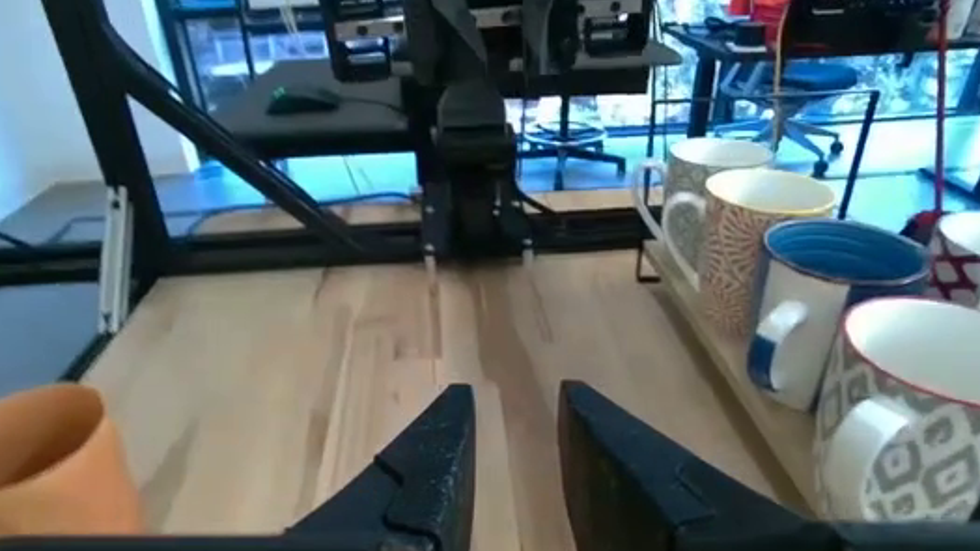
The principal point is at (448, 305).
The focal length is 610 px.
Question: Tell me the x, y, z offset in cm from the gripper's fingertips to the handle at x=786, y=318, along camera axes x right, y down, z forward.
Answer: (17.0, -1.0, 22.2)

